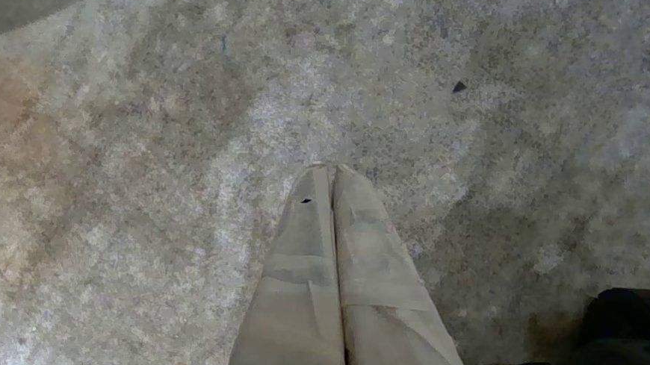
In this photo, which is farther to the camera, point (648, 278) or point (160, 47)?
point (648, 278)

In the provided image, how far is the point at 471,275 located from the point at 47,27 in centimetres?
52.9

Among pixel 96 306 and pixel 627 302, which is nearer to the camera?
pixel 627 302

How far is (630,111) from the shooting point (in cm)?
52.8

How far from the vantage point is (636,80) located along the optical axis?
0.525 metres

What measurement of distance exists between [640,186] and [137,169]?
21.12 inches

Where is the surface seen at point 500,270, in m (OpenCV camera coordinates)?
(0.190, 0.097, 0.538)

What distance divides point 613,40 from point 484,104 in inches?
5.56

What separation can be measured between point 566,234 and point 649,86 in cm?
17.1

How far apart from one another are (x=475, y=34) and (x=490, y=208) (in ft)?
0.596

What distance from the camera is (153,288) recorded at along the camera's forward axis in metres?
0.524

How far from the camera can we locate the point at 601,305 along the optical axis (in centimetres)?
51.0

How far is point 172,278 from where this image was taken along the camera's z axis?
1.720ft

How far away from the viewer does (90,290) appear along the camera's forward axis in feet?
1.714

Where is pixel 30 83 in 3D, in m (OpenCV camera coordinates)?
(-0.321, -0.107, 0.501)

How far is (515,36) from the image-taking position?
0.516 m

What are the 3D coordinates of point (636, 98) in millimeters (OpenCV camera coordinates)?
(318, -86, 527)

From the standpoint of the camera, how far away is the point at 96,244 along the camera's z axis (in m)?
0.518

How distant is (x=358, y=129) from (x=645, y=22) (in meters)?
0.304

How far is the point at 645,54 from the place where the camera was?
523 millimetres
